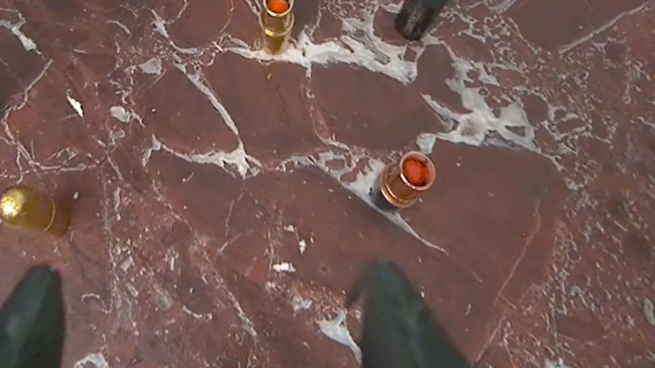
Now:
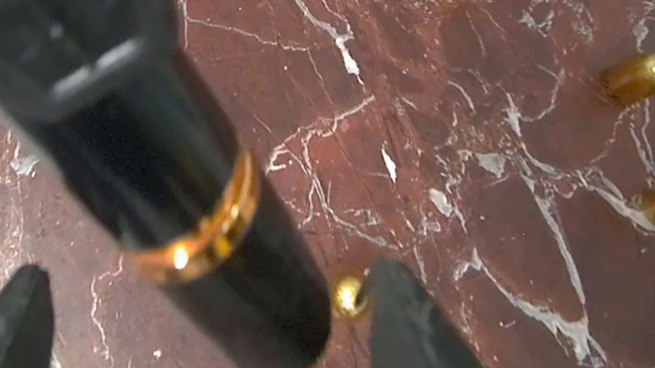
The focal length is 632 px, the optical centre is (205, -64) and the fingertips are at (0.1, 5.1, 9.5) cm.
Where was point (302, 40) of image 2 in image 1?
out of view
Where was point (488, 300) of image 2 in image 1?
[171, 167]
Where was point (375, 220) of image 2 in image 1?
[74, 153]
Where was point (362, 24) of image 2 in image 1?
[31, 8]
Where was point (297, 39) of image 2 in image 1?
out of view
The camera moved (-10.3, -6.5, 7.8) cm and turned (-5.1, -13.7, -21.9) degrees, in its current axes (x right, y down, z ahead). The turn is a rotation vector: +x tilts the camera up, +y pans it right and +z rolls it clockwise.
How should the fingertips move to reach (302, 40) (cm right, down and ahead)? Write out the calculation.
In image 1: out of view, so can't triangulate
Depth by eye ≈ 34.6 cm
Right of the camera ≈ 5.3 cm
Down from the camera ≈ 5.3 cm
From the fingertips = (right, down, depth) - fingertips = (5.3, 5.3, 34.6) - (0.1, 5.1, 9.5) = (5.2, 0.2, 25.1) cm
Is that point where the fingertips would close? no
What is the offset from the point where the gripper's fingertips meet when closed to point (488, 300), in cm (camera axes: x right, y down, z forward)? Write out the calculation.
In image 1: (171, 167)
Lens distortion: small
With the camera's turn undone = (171, 167) rotated by (5.1, 13.7, 21.9) degrees = (247, 106)
Disparity in x = 247 - 488 = -241 px
Pixels from centre = 247 - 205 = 42 px
Depth = (focal length · move right - pixels from centre · move ahead) / disparity = (632 · (-10.3) - 42 · 7.8) / (-241) = (-6509.6 - 327.6) / (-241) = -6837.2 / (-241) = 28.4 cm
Right of the camera ≈ 12.8 cm
Down from the camera ≈ 15.3 cm
From the fingertips = (right, down, depth) - fingertips = (12.8, 15.3, 28.4) - (0.1, 5.1, 9.5) = (12.7, 10.2, 18.9) cm
Is that point where the fingertips would close? no
